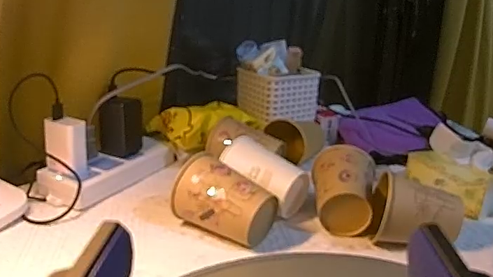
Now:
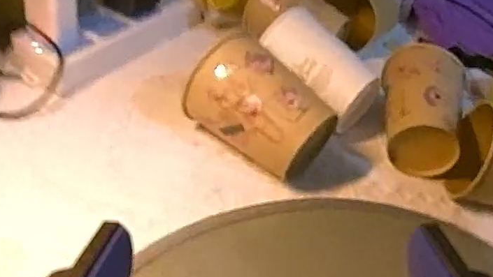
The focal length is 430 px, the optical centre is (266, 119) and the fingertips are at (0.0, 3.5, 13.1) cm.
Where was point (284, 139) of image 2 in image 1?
[242, 213]
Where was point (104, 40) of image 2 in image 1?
[107, 172]
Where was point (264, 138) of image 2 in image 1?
[229, 215]
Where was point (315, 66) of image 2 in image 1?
[259, 172]
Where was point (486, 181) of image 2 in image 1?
[391, 225]
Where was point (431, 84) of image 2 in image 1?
[343, 169]
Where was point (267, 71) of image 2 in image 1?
[226, 174]
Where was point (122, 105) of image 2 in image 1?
[125, 214]
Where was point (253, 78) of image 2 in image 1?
[217, 178]
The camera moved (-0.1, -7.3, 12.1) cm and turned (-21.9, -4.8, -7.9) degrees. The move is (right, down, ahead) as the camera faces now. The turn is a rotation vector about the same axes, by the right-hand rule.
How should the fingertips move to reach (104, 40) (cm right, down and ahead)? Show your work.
Same point in image 1: (107, 172)
Lens distortion: too large to triangulate
Estimated depth ≈ 32.5 cm
Right of the camera ≈ -13.0 cm
Down from the camera ≈ -6.3 cm
Offset = (right, down, depth) - fingertips = (-13.0, -6.3, 32.5) - (0.0, 3.5, 13.1) = (-13.0, -9.8, 19.4) cm
Between the fingers? no
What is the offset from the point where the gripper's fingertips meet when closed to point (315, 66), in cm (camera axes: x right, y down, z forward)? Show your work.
Same point in image 1: (259, 172)
Lens distortion: small
Without the rotation = (259, 172) rotated by (21.9, 4.8, 7.9) degrees = (300, 6)
Disparity in y = 6 - 66 = -60 px
Pixels from centre = 6 - 119 = -113 px
Depth = (focal length × move down - pixels from centre × move ahead) / disparity = (430 × (-7.3) - (-113) × 12.1) / (-60) = (-3139 - (-1367.3)) / (-60) = -1771.7 / (-60) = 29.5 cm
Right of the camera = (x - centre x) × depth / focal length = (315 - 266) × 29.5 / 430 = 3.4 cm
Down from the camera = (y - centre y) × depth / focal length = (66 - 119) × 29.5 / 430 = -3.6 cm
Offset = (right, down, depth) - fingertips = (3.4, -3.6, 29.5) - (0.0, 3.5, 13.1) = (3.4, -7.1, 16.4) cm
Between the fingers? no
